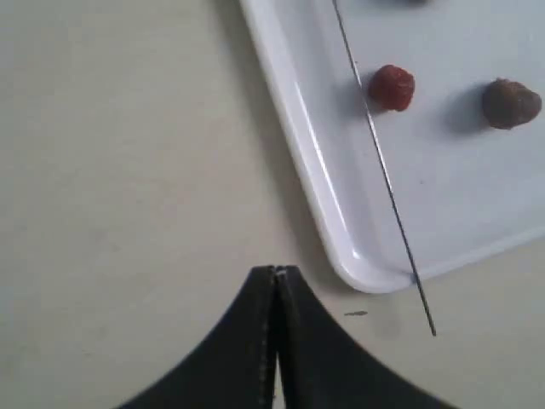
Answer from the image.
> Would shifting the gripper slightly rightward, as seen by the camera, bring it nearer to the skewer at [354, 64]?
Yes
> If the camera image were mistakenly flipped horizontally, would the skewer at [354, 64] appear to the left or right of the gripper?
Left
